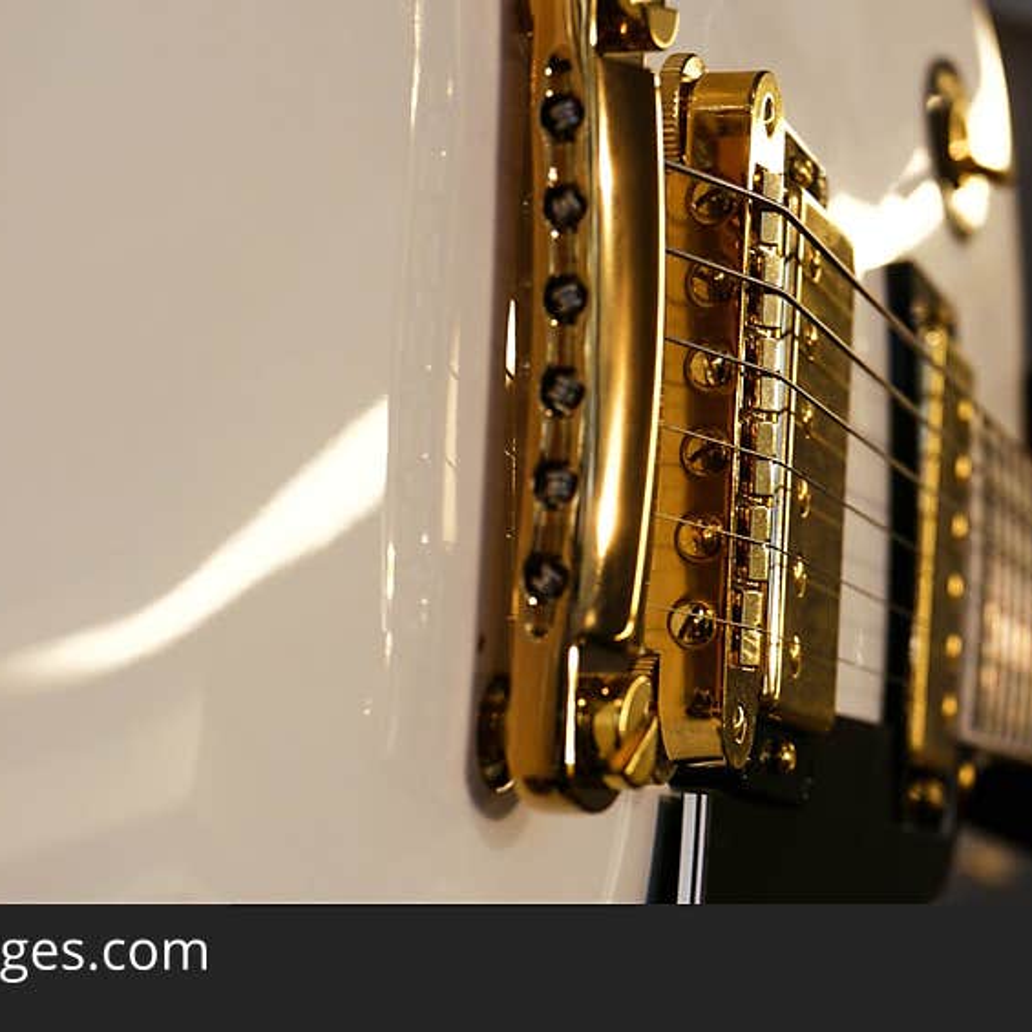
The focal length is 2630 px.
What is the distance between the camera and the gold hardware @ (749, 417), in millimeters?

303 millimeters

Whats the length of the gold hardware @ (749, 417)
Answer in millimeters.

79 millimeters

